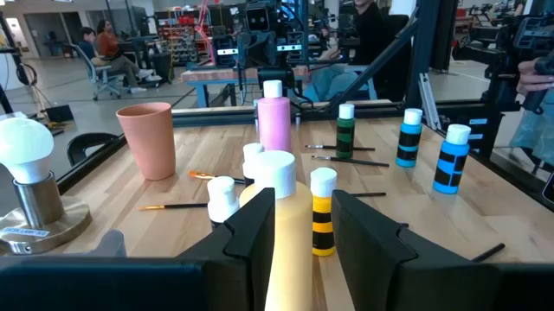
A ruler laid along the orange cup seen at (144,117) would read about 5.3 inches.
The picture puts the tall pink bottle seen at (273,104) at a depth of 16.0 inches.
